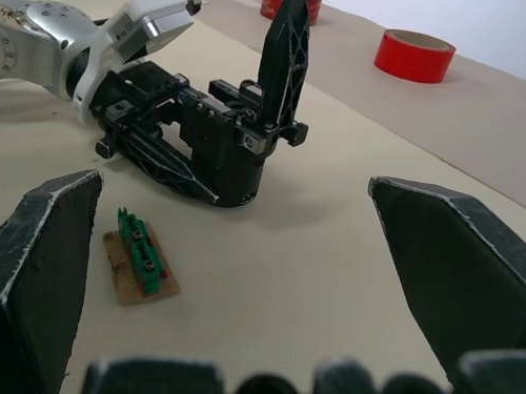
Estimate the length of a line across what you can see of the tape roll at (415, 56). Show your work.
Physical size: about 9.4 cm
Edges: (380, 45), (447, 67)
Size in pixels = sqrt((447 - 380)^2 + (67 - 45)^2) = 71 px
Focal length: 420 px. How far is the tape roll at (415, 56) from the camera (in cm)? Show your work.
Distance = focal length * physical size / size in pixels = 420 * 9.4 / 71 = 55.6 cm
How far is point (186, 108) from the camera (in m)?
0.27
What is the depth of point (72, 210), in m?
0.08
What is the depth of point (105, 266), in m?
0.22
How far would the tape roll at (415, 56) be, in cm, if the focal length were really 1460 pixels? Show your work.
Distance = focal length * physical size / size in pixels = 1460 * 9.4 / 71 = 193.3 cm
